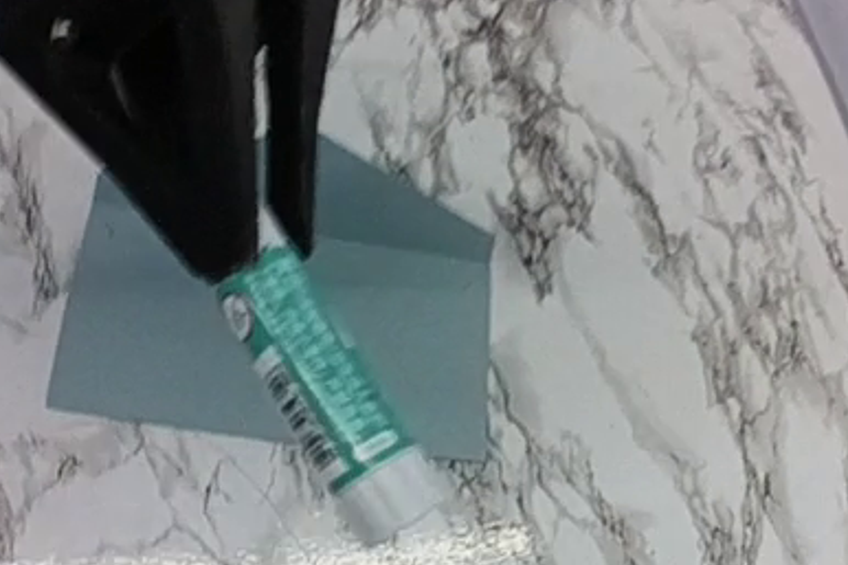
(1) How far from the camera would you say the green glue stick at pixel column 363, row 453 is? Roughly is fine. Don't use digits.
Solution: five inches
(2) Need to know how long the green glue stick at pixel column 363, row 453 is before moving on. Roughly is fine. Don't use digits.
Solution: two inches
(3) Could you tell me whether the green glue stick at pixel column 363, row 453 would fit into a gap 2 inches wide?
Solution: yep
